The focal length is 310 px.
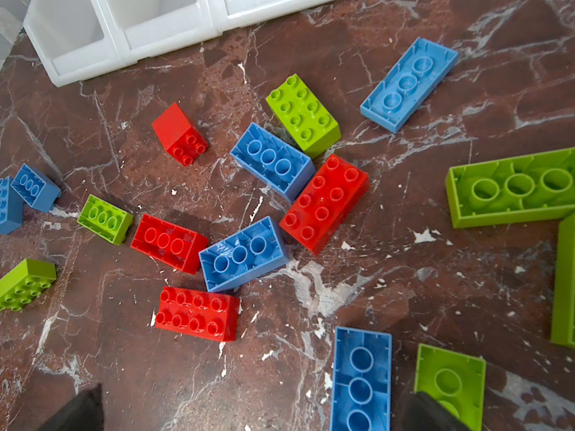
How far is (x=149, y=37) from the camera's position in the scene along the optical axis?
0.32 meters

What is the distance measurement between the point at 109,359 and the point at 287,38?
1.080 feet

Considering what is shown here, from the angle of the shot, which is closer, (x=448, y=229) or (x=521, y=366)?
(x=521, y=366)

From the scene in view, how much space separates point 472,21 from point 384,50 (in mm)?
61

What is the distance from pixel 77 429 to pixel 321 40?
312 mm

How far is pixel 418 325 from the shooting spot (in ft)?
0.67

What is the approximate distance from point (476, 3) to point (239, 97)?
0.20 m

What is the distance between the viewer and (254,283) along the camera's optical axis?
242 mm

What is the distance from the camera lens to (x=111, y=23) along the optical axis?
314 mm

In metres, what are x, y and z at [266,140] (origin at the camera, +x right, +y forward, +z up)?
(-0.020, 0.268, 0.060)

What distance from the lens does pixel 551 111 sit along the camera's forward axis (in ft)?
0.73

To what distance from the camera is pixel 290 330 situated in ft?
0.73

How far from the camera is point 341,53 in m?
0.28

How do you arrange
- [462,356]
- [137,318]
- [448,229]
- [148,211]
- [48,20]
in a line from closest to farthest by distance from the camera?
[462,356] < [448,229] < [137,318] < [148,211] < [48,20]

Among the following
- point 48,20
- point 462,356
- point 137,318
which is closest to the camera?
point 462,356

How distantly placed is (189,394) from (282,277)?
0.368ft

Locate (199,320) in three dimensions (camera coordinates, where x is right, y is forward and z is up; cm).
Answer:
(-6.7, 22.0, -7.3)

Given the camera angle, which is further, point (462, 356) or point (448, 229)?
point (448, 229)

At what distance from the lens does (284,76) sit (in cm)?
29.5

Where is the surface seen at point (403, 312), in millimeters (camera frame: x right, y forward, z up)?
(73, 208, -59)

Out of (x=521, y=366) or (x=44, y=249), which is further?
(x=44, y=249)

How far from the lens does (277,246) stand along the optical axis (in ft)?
0.77

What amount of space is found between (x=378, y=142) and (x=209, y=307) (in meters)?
0.17
